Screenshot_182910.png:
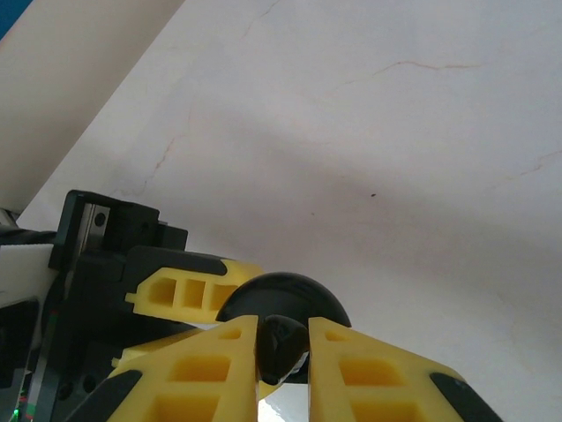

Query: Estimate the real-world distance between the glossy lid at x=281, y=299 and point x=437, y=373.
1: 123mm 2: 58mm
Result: 2
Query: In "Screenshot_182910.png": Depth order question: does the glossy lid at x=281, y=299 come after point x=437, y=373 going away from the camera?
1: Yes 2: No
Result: 1
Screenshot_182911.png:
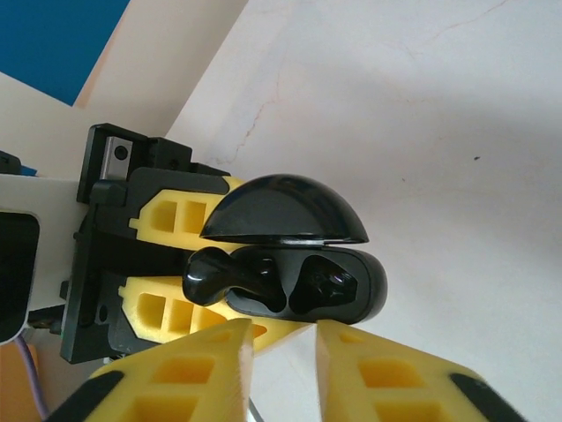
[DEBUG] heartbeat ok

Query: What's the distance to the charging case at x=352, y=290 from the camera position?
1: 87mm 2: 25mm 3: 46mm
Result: 1
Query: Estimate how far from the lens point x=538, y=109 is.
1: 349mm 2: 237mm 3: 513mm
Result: 2
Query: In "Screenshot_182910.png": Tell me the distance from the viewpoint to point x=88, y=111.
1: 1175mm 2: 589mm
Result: 2
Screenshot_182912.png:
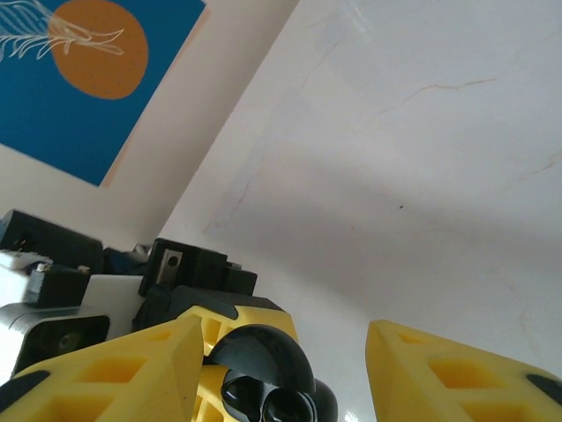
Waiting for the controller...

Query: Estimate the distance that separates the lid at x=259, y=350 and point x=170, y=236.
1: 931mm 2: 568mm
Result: 2
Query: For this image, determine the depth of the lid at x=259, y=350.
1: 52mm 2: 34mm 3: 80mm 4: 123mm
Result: 4
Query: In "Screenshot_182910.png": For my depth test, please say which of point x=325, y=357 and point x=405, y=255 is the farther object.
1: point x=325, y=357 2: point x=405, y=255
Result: 2
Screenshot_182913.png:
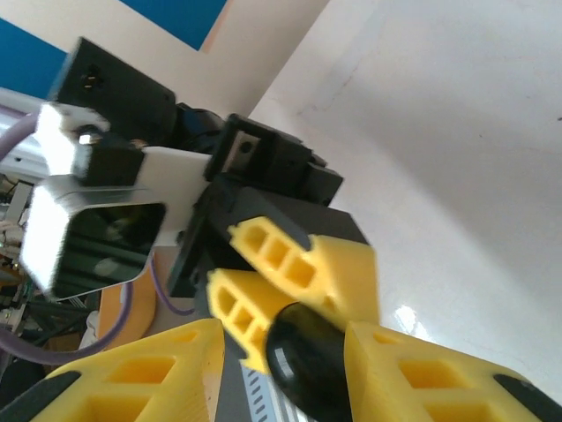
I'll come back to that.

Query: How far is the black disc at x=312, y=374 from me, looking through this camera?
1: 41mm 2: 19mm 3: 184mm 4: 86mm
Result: 4
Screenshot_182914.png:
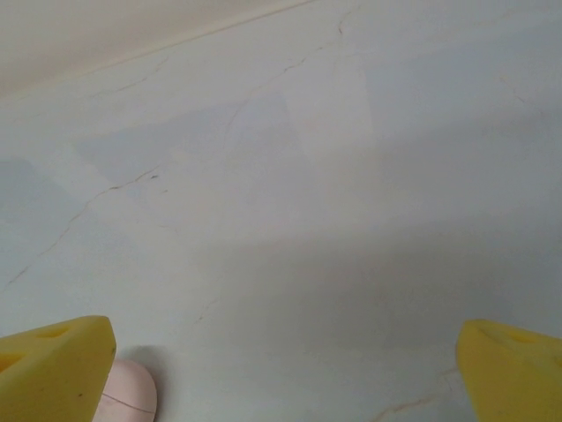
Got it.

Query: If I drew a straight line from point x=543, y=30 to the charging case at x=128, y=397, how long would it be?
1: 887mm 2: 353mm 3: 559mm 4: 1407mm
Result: 2
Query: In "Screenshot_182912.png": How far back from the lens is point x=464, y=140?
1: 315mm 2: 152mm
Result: 1
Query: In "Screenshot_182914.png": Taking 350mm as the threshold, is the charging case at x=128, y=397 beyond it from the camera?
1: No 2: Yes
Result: 1
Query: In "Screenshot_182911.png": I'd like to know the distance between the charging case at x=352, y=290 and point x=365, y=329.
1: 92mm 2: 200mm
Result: 2
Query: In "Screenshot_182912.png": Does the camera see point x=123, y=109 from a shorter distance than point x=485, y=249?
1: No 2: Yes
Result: 1
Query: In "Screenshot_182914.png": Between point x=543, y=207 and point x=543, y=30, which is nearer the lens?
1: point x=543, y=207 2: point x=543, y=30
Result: 1
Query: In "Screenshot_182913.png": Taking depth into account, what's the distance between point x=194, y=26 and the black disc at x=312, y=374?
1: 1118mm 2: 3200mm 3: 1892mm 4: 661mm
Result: 4
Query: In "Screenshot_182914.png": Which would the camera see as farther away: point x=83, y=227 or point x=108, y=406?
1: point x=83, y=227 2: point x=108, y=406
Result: 1
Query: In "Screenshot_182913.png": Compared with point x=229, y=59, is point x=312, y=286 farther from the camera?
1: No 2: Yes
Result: 1
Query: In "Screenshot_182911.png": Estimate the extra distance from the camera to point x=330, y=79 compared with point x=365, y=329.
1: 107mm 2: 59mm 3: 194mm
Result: 1
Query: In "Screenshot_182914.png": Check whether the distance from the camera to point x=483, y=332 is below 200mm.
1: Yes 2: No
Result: 1
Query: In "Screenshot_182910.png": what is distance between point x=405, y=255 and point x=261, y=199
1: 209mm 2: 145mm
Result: 2
